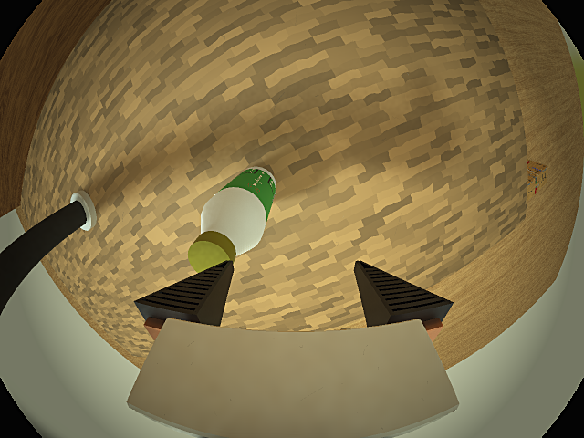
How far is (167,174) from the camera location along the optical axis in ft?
0.887

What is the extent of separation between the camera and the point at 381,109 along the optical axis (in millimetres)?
229

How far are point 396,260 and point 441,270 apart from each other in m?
0.128

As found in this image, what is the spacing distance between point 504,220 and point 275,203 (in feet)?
1.644

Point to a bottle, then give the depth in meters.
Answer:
(234, 219), 0.143 meters

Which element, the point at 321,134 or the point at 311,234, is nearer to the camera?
the point at 321,134

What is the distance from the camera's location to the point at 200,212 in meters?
0.295

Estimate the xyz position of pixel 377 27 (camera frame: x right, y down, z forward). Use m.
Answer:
(0.116, -0.260, 0.177)

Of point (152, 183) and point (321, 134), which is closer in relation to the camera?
point (321, 134)

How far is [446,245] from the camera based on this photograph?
1.027ft

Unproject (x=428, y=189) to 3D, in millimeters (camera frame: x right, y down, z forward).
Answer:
(213, -46, 272)

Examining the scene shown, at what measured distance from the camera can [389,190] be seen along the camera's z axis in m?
0.275

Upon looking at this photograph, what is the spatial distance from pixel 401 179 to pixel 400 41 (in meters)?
0.207

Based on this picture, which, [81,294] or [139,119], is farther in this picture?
[81,294]

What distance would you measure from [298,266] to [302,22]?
36.6 cm

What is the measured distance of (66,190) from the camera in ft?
0.908

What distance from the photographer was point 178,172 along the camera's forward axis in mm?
269

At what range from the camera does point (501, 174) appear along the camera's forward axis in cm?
24.9
